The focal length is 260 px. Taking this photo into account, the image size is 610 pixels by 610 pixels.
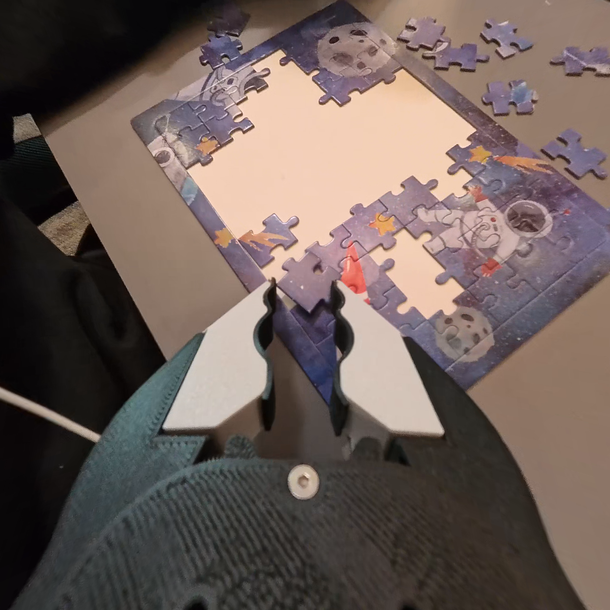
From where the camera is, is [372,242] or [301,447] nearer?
[301,447]

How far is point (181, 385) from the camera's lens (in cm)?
7.4

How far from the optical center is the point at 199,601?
1.46 inches

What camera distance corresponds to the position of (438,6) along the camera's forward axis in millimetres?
221

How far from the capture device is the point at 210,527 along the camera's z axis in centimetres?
4.4

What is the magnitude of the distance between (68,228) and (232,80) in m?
1.200

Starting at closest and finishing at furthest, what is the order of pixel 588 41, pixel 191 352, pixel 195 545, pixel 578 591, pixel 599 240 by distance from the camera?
pixel 195 545 < pixel 191 352 < pixel 578 591 < pixel 599 240 < pixel 588 41

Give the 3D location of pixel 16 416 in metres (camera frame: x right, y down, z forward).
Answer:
(-0.130, 0.051, 0.116)

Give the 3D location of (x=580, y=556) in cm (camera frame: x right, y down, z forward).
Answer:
(13.2, 12.1, 12.3)

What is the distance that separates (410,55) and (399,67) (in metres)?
0.016

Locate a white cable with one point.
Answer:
[49, 416]

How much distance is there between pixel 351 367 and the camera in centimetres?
8.0

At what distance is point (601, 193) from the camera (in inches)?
6.70

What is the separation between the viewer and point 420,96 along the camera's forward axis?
19.8 cm

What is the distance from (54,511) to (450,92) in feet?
1.130

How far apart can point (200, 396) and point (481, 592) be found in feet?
0.217

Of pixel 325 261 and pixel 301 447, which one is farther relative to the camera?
pixel 325 261

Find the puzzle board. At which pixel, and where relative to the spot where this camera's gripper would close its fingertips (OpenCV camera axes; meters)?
(330, 158), offset (0.019, -0.093, 0.036)

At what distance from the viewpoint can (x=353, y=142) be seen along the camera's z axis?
0.626 ft
